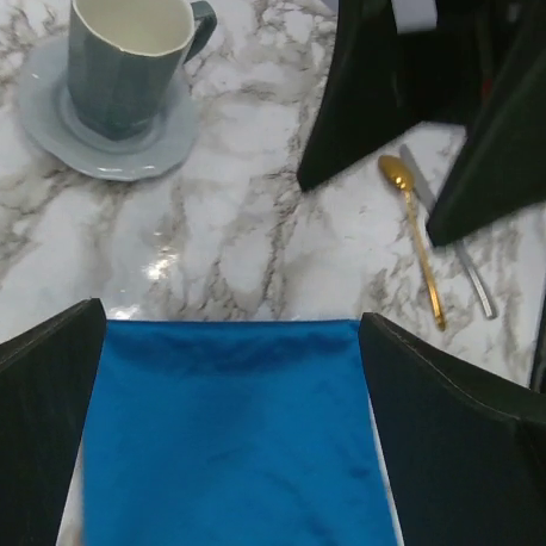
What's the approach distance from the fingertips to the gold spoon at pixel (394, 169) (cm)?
The gold spoon at pixel (394, 169) is 34.0 centimetres ahead.

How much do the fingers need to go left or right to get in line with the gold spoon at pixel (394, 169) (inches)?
About 6.8 inches to the right, I think.

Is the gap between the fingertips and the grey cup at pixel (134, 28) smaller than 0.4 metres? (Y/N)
Y.

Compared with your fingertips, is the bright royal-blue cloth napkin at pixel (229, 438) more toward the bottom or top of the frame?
The bright royal-blue cloth napkin at pixel (229, 438) is nearer the bottom of the frame than the fingertips.

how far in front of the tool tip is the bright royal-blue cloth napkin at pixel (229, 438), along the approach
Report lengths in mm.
The bright royal-blue cloth napkin at pixel (229, 438) is 45 millimetres ahead.

